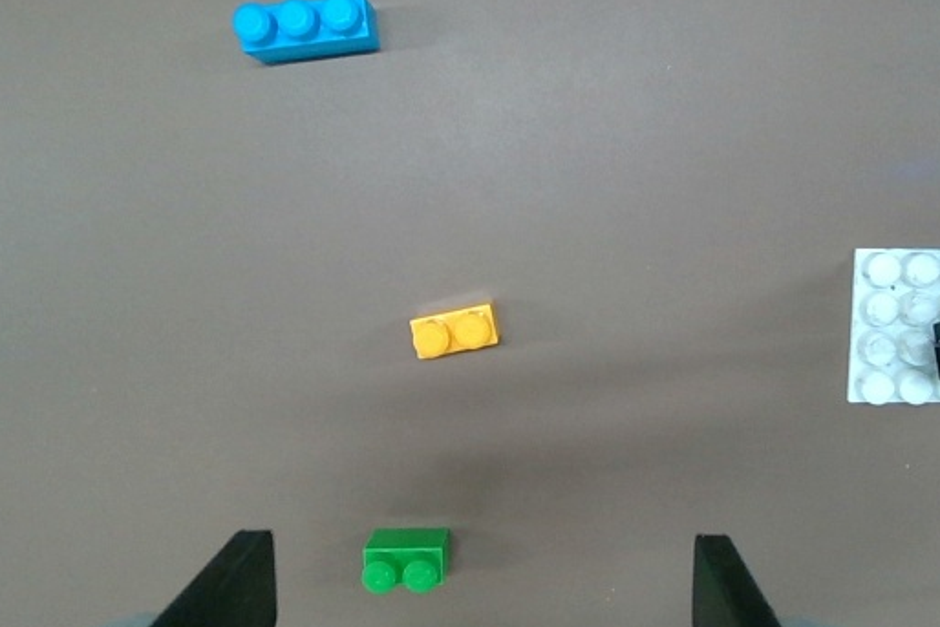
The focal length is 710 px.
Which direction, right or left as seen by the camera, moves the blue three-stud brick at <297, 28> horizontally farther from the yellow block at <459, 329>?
Left.
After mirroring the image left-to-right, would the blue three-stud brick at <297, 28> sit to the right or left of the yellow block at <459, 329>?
Right.
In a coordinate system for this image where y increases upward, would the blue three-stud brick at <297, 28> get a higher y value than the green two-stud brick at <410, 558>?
Yes.
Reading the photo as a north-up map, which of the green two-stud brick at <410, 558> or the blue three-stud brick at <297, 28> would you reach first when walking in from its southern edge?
The green two-stud brick.
